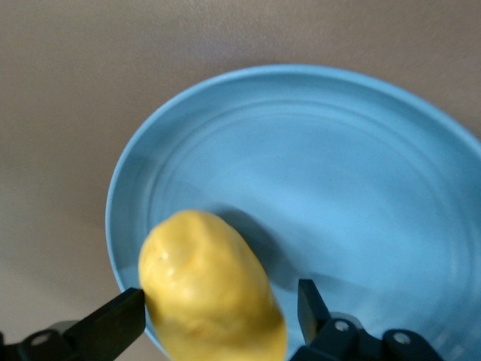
Vertical TCP aim correction toward the light-blue plate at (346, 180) (wrist cam)	up
the light-blue plate lateral displacement from the gripper axis (meters; use signs: + is right)	0.059
